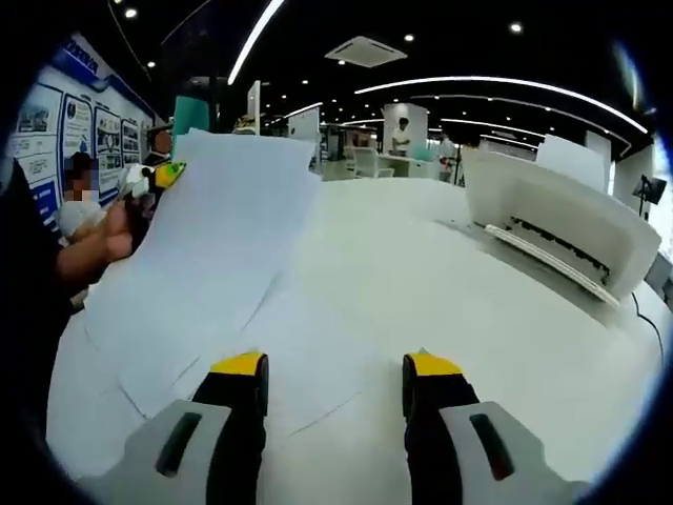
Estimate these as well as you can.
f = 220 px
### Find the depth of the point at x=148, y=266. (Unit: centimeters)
21.8 centimeters

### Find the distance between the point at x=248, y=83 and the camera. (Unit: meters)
3.362 meters

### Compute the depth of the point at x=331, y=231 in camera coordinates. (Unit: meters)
0.325 meters

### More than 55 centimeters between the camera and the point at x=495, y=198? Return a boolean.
false

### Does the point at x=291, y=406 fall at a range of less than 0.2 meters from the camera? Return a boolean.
true

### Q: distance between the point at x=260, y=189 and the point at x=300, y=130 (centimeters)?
276.2 centimeters

